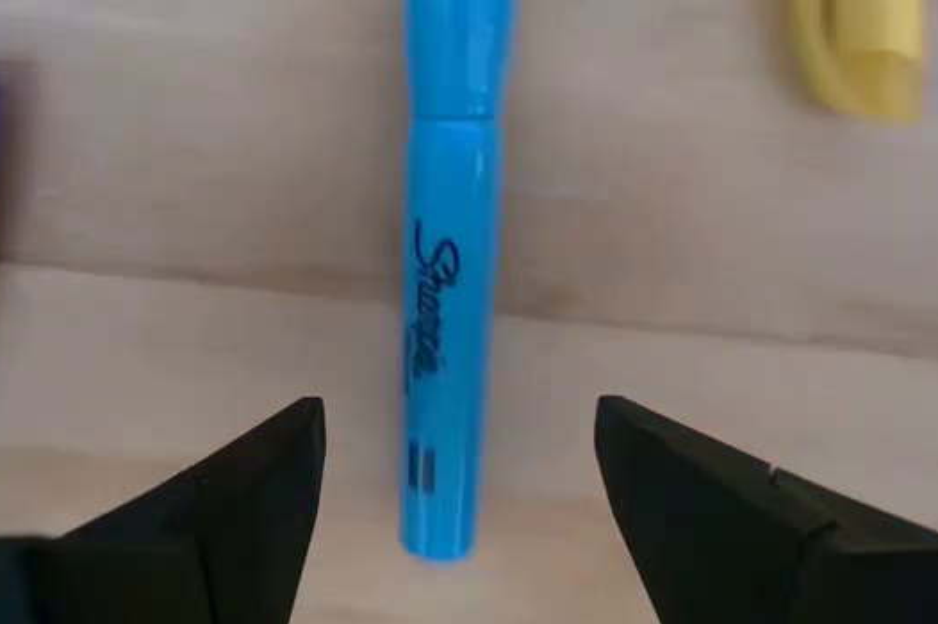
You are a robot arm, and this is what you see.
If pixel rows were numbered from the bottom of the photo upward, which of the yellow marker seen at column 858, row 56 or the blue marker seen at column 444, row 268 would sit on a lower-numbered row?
The blue marker.
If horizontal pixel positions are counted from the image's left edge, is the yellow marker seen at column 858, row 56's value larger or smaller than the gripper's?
Larger.
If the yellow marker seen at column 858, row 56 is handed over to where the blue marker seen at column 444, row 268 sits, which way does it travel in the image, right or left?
Left.
